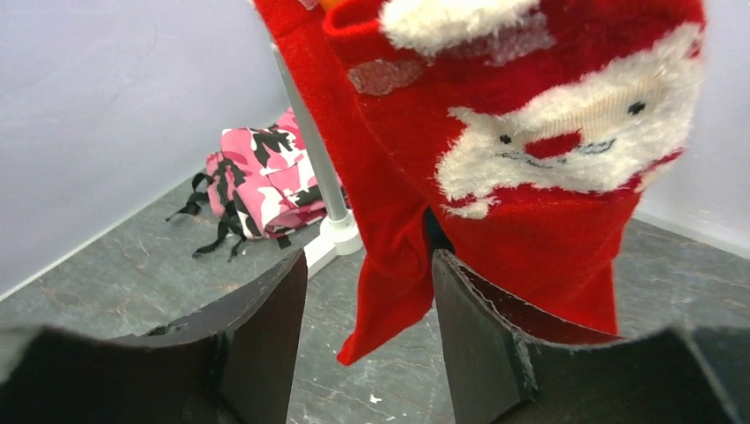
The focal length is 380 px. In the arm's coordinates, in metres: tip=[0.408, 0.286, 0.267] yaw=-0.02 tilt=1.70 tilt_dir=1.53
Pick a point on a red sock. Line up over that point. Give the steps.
Red sock: at (527, 96)
Spot straight below the gripper: (369, 256)
Error right in the picture ≈ 0.047 m
Error up in the picture ≈ -0.018 m (as if seen from straight overhead; perspective puts the point's pixel above the landing spot)
Picture right, in the arm's axes = (cos(yaw), sin(yaw)) = (cos(-0.02), sin(-0.02)) = (1.000, -0.020)
Picture up, in the arm's axes = (-sin(yaw), cos(yaw)) = (0.020, 1.000)
Move = error right × picture right + error up × picture up = 0.047 × (1.000, -0.020) + (-0.018) × (0.020, 1.000) = (0.047, -0.019) m
Target = tip + move = (0.408, 0.286) + (0.047, -0.019) = (0.455, 0.267) m
Distance to move = √(0.047² + (-0.019)²) = 0.051 m
Lined up to begin with (within 0.02 m)? 0.051 ≥ 0.02, so no
